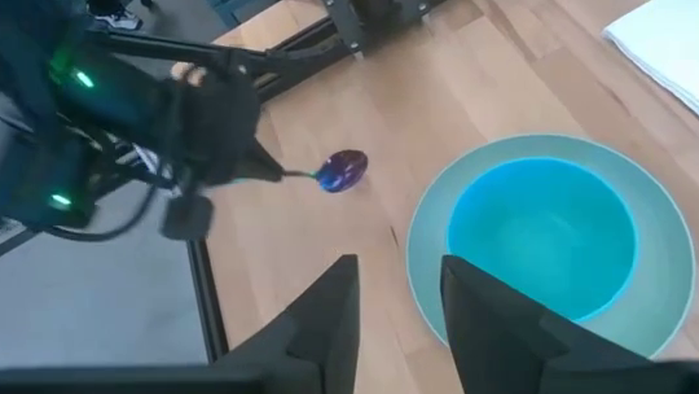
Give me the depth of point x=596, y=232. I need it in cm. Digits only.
37.4

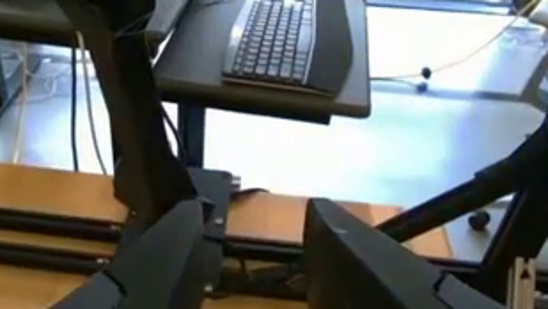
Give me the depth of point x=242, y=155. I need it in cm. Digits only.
188.3

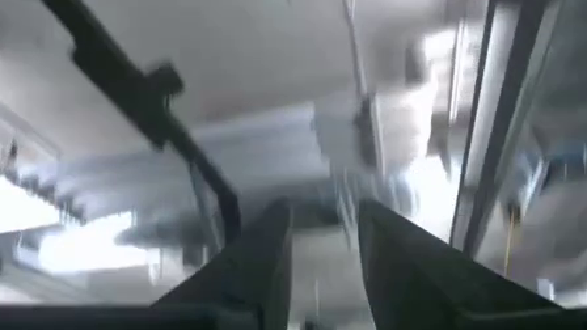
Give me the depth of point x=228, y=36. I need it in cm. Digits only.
97.4

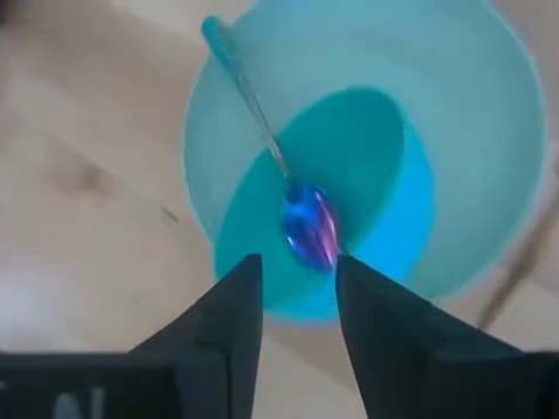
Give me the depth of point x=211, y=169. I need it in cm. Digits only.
32.2

